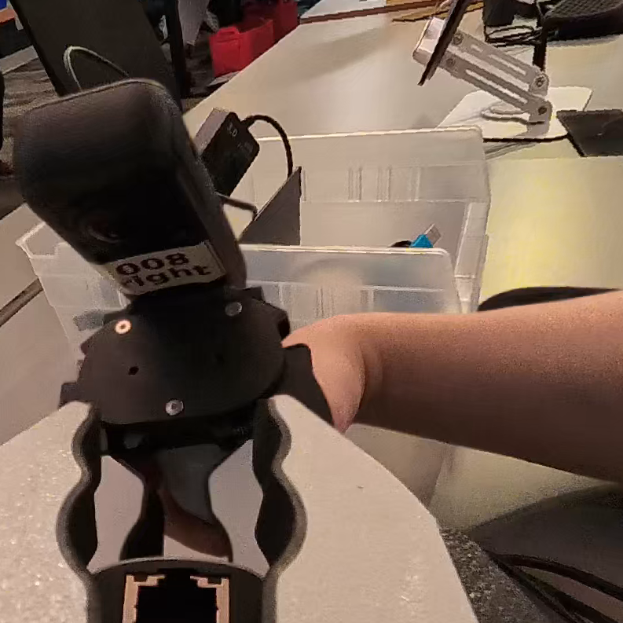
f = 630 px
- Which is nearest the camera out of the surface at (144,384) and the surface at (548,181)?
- The surface at (144,384)
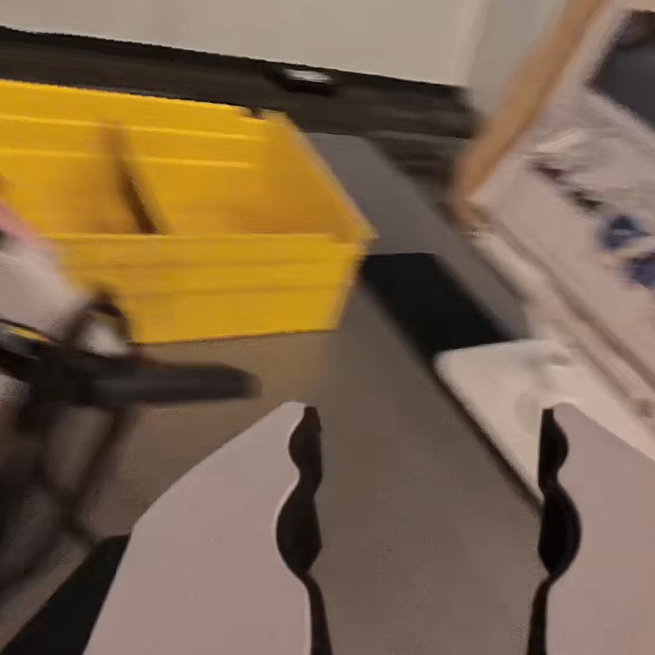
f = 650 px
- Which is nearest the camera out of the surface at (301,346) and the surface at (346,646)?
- The surface at (346,646)
